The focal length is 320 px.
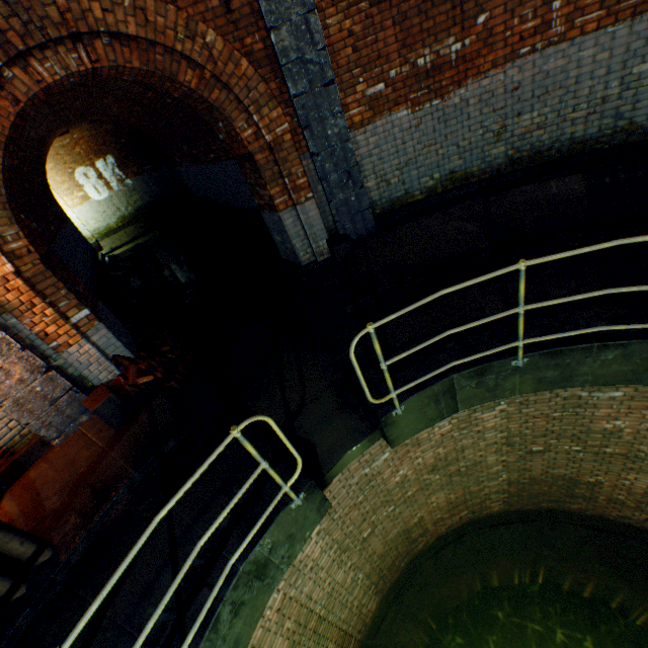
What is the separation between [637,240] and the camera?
259cm

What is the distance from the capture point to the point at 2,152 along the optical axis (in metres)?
3.70

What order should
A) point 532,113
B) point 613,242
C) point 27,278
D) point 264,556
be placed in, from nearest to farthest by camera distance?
point 613,242 < point 264,556 < point 27,278 < point 532,113

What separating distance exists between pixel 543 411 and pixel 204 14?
6.96 metres

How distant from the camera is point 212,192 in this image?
453 inches

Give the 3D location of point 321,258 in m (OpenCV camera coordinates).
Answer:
(-0.05, -1.23, 6.12)

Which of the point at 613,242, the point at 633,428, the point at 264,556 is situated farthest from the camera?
the point at 633,428

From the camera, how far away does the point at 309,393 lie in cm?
455

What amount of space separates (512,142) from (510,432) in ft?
15.2

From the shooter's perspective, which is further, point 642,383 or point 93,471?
point 93,471

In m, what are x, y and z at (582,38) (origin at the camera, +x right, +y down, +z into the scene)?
(3.43, -3.78, 4.30)

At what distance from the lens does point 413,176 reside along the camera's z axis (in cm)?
566

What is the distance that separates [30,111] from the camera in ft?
13.3

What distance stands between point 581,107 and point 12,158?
7792 mm

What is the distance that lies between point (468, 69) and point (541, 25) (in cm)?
93

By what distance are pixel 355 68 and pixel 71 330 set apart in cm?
546

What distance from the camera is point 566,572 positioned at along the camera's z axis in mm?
8469

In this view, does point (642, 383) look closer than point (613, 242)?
No

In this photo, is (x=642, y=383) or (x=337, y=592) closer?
(x=642, y=383)

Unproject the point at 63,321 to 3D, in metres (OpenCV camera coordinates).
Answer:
(-3.48, -0.03, 4.32)

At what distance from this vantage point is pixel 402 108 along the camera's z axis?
5043mm

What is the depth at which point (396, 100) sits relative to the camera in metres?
4.98

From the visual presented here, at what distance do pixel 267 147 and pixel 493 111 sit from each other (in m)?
3.54
